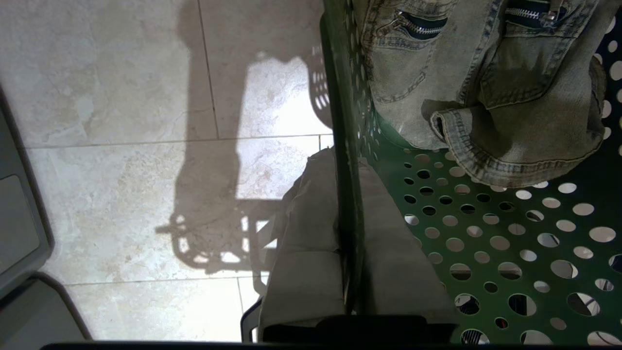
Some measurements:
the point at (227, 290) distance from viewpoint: 31.3 in
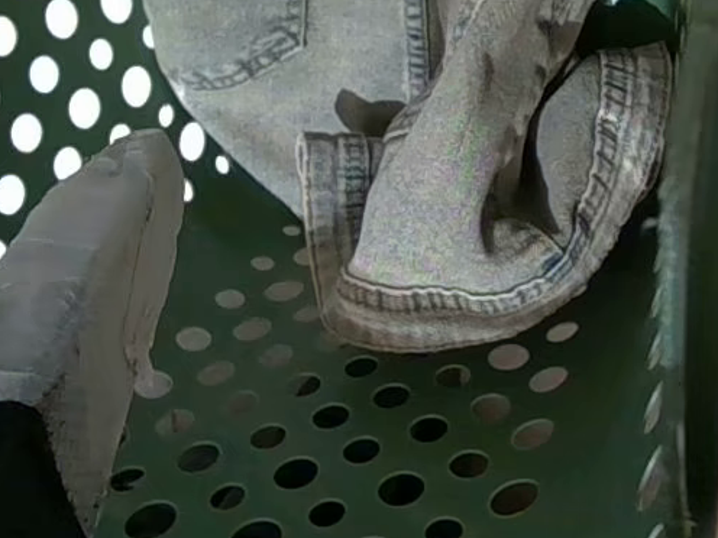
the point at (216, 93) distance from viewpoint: 16.6 in
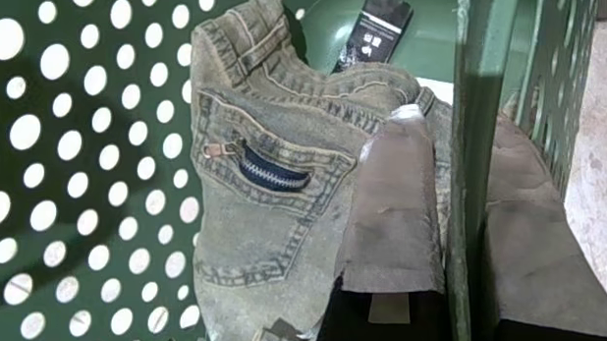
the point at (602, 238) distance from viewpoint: 28.6 in
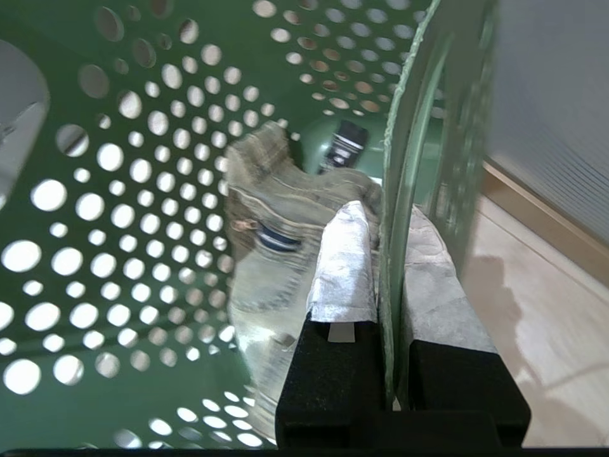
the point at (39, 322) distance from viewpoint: 10.1 in
